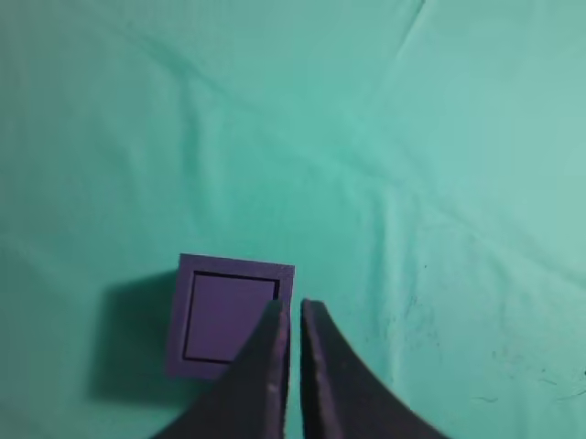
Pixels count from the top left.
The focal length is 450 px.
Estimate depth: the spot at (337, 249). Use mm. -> 390
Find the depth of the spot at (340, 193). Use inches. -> 15.7
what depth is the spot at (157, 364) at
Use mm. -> 372
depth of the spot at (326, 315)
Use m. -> 0.102
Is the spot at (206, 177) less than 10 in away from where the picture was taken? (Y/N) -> N
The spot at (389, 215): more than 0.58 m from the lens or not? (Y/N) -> N
